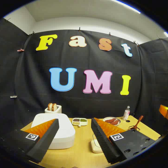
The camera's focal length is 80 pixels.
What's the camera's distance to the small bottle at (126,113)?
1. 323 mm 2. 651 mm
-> 2
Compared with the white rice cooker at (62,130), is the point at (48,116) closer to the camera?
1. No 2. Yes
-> 1
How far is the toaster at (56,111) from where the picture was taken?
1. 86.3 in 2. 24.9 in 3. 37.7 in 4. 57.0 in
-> 2
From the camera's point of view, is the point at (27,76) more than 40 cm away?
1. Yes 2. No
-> 1
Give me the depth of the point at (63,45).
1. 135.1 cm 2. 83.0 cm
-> 2
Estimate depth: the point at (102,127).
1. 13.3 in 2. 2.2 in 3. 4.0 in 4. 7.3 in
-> 3
